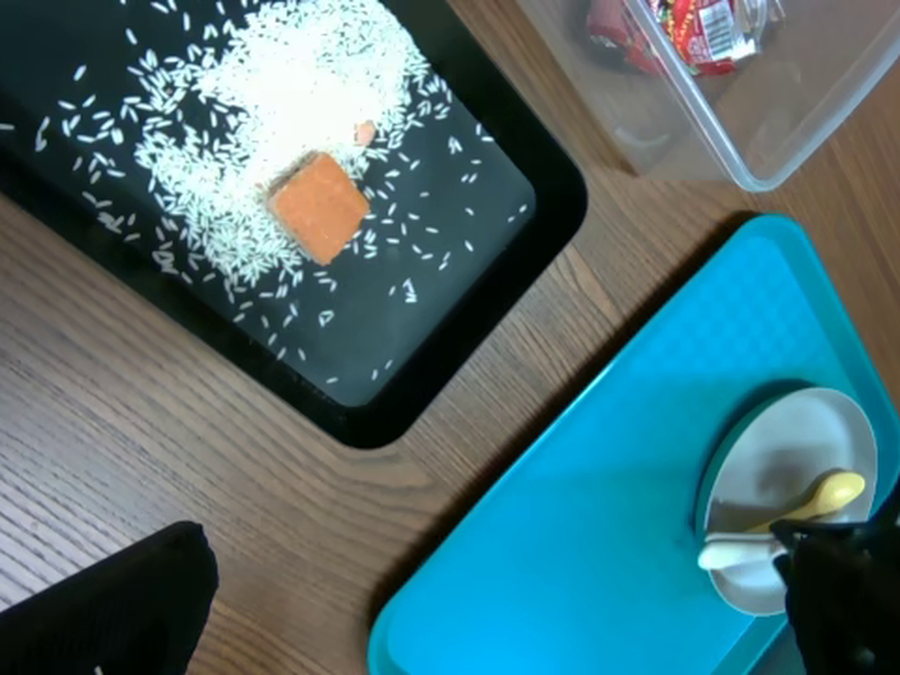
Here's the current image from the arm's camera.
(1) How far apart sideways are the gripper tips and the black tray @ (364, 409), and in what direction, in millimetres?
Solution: About 76mm left, I think.
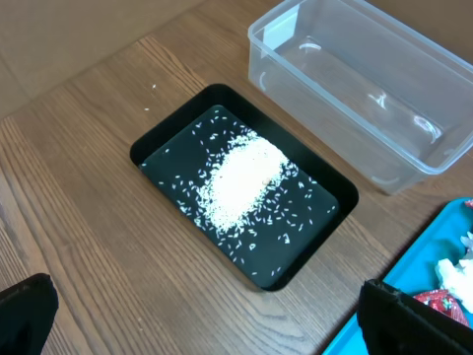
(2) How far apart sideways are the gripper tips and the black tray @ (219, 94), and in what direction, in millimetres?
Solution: About 17mm right, I think.
